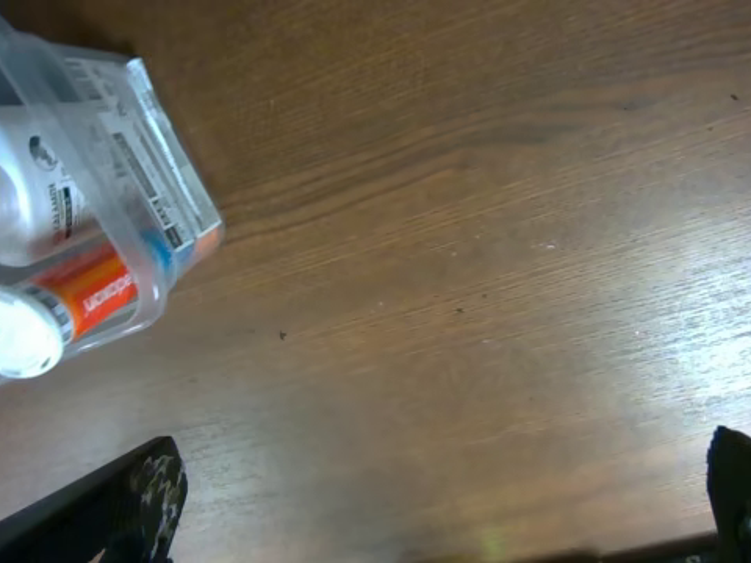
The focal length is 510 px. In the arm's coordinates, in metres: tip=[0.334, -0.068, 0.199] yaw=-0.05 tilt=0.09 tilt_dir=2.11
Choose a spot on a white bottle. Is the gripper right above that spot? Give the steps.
White bottle: pixel (8, 205)
Where the gripper would land: (445, 212)
Error right in the picture: about -0.162 m
Error up in the picture: about 0.026 m
Picture right, in the arm's axes = (cos(yaw), sin(yaw)) = (cos(-0.05), sin(-0.05)) = (0.999, -0.050)
Picture up, in the arm's axes = (-sin(yaw), cos(yaw)) = (0.050, 0.999)
Move = error right * picture right + error up * picture up = -0.162 * (0.999, -0.050) + 0.026 * (0.050, 0.999) = (-0.161, 0.034) m
Target = tip + move = (0.334, -0.068) + (-0.161, 0.034) = (0.173, -0.034) m
Length of the move = sqrt((-0.161)^2 + 0.034^2) = 0.165 m
Lined up (within 0.02 m)? 0.165 >= 0.02, so no
